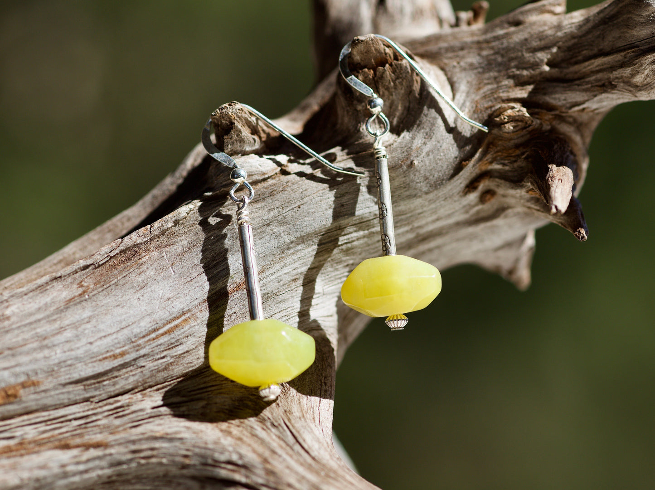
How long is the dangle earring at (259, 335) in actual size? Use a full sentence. Measured along its longest side, the dangle earring at (259, 335) is about 44 millimeters.
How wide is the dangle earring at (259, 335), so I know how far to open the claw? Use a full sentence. For the dangle earring at (259, 335), the width is 15 millimeters.
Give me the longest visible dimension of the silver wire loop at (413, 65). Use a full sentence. The real-world length of the silver wire loop at (413, 65) comes to approximately 28 millimeters.
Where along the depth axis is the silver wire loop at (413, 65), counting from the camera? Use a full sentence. The range from the camera to the silver wire loop at (413, 65) is 124 millimeters.
